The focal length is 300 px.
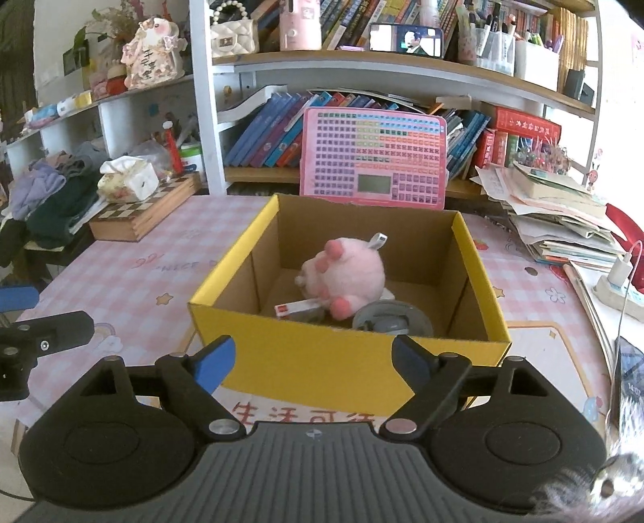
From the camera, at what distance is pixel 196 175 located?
2.343ft

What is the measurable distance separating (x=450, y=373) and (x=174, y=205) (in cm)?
68.2

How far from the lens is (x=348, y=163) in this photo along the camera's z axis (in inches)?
24.01

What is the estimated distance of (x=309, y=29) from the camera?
1.499 ft

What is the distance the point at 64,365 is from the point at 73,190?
50.1 cm

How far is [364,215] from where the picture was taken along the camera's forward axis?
36.6cm

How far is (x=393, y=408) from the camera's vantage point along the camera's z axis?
238 millimetres

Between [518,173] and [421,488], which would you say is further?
[518,173]

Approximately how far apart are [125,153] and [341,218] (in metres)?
0.831

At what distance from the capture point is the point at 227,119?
0.622 meters

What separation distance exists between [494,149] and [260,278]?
2.156 feet

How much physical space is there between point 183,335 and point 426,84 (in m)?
0.800

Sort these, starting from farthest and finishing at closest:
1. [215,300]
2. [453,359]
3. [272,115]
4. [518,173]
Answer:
1. [272,115]
2. [518,173]
3. [215,300]
4. [453,359]

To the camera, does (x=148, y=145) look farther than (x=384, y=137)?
Yes

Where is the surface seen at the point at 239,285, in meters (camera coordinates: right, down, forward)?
(-0.071, 0.018, 0.295)

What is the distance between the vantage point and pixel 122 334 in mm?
333

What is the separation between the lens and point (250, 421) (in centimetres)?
25.0

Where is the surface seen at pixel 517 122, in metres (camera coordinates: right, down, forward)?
(0.517, -0.364, 0.554)

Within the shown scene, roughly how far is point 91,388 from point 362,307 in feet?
0.884

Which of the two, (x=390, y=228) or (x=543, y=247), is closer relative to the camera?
(x=390, y=228)

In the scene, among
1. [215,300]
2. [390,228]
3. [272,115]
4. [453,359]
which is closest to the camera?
[453,359]

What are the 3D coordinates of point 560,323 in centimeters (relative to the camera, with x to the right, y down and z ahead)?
(36.7, 8.2, 32.4)

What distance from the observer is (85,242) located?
52.5 cm
